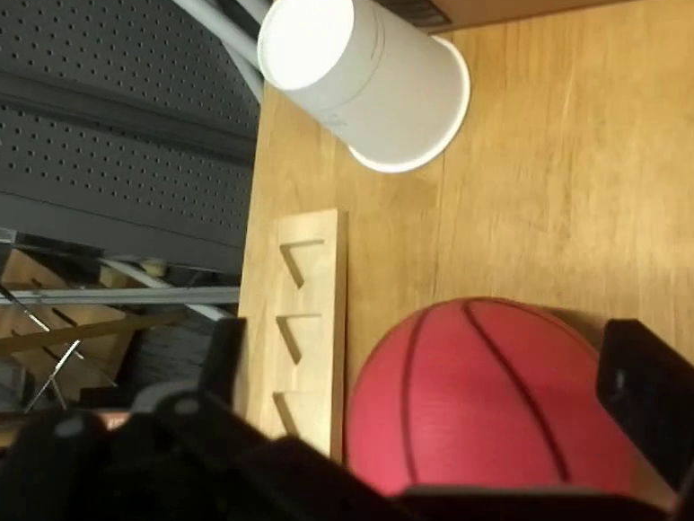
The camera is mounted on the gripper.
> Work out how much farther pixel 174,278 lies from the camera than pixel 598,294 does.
It's 134.1 cm farther away.
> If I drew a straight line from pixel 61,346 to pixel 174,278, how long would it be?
It's about 31.9 cm.
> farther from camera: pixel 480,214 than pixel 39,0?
no
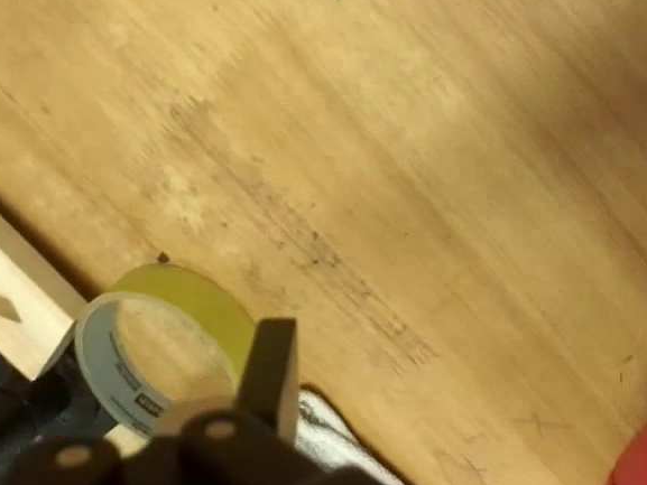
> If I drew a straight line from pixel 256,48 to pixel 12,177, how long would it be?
It's about 14.4 cm.
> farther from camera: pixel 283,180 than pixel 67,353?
no
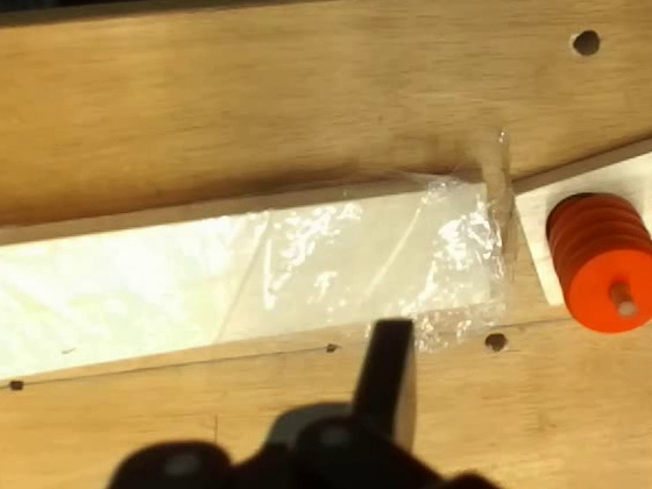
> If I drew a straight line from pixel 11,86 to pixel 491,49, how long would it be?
It's about 16.5 cm.
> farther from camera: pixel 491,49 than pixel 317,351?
no
